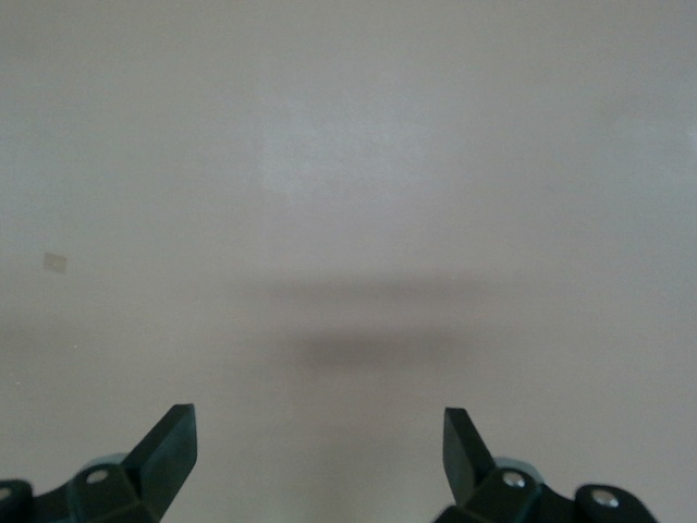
1. What's the z-distance of the spot at pixel (x=602, y=408) from the camera? Measure in cm. Format: JSON
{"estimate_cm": 58.3}
2. how far away is the spot at pixel (x=667, y=487) from the camera in this shot
Measure in cm. Format: JSON
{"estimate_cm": 59.6}
3. From where this photo was taken, how far away is the spot at pixel (x=257, y=303)? Measure in cm. Format: JSON
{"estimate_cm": 56.3}
4. Given 100 centimeters, is the spot at pixel (x=644, y=151) nearer the camera than that? Format: JSON
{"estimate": true}
5. I need the actual distance from the spot at pixel (x=257, y=303) to the spot at pixel (x=212, y=372), not the on-screen one. Measure in cm. Format: JSON
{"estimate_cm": 11.6}
